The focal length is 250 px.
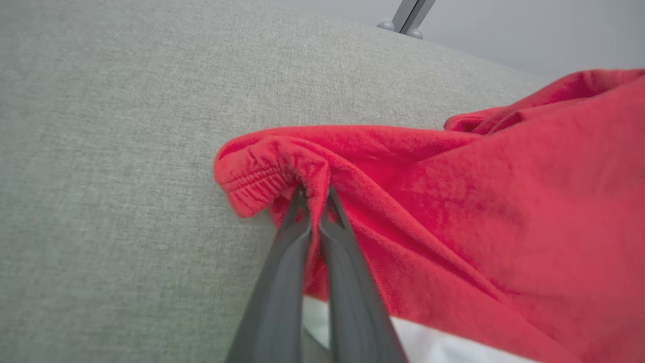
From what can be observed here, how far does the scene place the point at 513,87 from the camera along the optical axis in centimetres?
25.2

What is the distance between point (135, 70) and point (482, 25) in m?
0.644

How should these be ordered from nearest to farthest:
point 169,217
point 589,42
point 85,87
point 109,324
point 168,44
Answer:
point 109,324 → point 169,217 → point 85,87 → point 168,44 → point 589,42

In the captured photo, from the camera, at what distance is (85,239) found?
9.8cm

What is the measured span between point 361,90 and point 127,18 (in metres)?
0.178

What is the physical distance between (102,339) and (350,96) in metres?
0.181

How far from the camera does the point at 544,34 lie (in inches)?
20.75

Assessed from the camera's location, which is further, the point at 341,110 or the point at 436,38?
the point at 436,38

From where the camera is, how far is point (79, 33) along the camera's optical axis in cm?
15.5

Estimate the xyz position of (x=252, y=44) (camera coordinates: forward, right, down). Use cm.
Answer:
(18.9, -5.3, -9.6)

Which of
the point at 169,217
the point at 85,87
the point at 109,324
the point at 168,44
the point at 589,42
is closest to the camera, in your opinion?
the point at 109,324

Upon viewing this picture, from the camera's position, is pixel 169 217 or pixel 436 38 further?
pixel 436 38

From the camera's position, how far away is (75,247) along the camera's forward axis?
3.78 inches

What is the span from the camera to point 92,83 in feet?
0.446

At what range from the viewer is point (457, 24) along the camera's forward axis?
52.4 cm

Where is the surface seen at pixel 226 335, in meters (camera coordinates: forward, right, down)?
(0.095, -0.037, 0.064)

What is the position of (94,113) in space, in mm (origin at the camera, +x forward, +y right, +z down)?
(127, -120, -30)

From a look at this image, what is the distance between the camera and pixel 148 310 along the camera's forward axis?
0.303 ft

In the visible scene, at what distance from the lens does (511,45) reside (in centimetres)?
55.6

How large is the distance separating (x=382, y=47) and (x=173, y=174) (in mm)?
212

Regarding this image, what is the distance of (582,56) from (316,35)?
2.414ft
